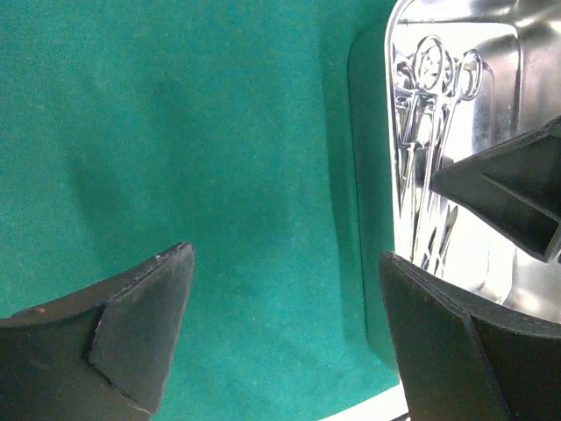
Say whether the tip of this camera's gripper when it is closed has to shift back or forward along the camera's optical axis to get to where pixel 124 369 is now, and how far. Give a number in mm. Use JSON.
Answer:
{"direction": "back", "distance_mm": 59}

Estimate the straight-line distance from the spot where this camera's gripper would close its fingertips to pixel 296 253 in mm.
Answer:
56

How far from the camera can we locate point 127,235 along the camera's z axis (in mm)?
165

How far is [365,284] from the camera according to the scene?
0.752ft

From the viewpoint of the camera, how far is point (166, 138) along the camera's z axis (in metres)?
0.164

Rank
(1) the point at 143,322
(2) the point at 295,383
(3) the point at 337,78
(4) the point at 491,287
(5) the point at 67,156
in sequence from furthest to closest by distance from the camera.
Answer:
(4) the point at 491,287 > (2) the point at 295,383 > (3) the point at 337,78 > (5) the point at 67,156 > (1) the point at 143,322

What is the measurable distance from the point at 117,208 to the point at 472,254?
0.821 ft

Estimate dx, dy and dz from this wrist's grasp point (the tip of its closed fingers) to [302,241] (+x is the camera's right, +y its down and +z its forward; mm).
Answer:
(11, -2, 55)

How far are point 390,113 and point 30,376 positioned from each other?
0.586 ft

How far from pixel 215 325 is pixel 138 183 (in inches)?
3.48

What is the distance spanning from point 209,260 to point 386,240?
0.103 metres

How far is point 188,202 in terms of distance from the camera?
0.570 feet

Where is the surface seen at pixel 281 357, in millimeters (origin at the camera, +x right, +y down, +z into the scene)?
(-3, 90, 214)

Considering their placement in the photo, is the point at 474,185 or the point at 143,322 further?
the point at 474,185

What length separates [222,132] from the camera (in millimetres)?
174

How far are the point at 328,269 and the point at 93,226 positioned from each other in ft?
0.436

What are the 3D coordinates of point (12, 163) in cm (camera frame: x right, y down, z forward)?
(-11.5, -2.1, 14.2)

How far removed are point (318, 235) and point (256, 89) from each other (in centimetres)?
9.0

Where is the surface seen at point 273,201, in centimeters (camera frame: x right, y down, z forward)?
(-0.7, -0.7, 19.2)

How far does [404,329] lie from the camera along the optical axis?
116 mm

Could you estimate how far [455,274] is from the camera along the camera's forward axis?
0.855 ft

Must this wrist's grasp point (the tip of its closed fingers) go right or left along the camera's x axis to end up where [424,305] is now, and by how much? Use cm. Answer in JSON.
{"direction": "right", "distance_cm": 4.1}

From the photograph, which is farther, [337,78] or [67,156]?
[337,78]

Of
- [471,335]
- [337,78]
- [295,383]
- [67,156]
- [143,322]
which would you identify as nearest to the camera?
[471,335]

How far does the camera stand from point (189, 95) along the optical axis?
6.46 inches

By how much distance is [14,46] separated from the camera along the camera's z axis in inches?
5.33

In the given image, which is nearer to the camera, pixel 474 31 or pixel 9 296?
pixel 9 296
